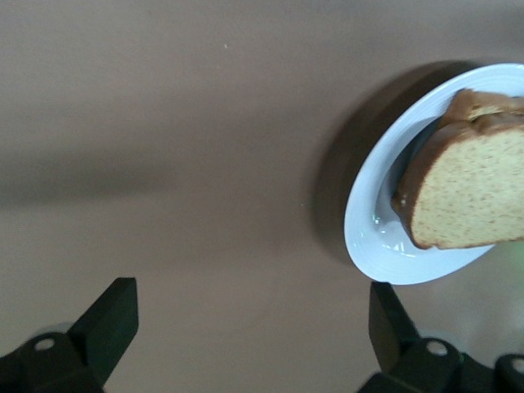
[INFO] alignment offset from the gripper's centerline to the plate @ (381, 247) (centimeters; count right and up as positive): [10.1, -3.9]
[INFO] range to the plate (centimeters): 35.3
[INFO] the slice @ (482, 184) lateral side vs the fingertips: right
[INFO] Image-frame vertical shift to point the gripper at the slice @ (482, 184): up
